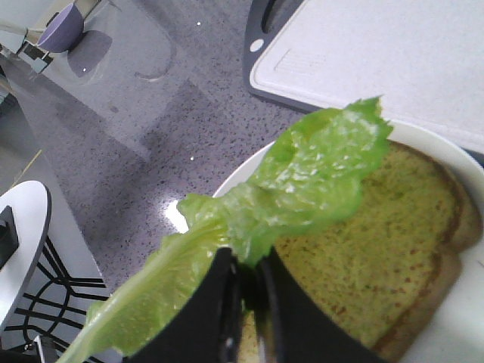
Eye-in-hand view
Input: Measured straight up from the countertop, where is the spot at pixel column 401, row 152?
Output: 2.2 cm.
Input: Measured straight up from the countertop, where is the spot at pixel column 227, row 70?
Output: 0.0 cm.
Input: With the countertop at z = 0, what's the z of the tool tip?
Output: 9.3 cm.
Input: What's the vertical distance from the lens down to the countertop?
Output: 18.5 cm.
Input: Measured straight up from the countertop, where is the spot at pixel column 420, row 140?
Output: 2.1 cm.
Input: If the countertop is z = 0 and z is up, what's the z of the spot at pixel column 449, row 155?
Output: 2.2 cm.
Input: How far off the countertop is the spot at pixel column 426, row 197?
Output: 2.4 cm.
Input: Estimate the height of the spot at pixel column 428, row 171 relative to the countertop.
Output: 2.4 cm.
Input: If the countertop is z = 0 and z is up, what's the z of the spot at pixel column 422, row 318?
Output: 1.7 cm.
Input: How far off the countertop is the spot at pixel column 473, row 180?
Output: 2.3 cm.
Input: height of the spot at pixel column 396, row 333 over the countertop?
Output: 2.3 cm.
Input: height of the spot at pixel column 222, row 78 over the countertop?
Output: 0.0 cm.
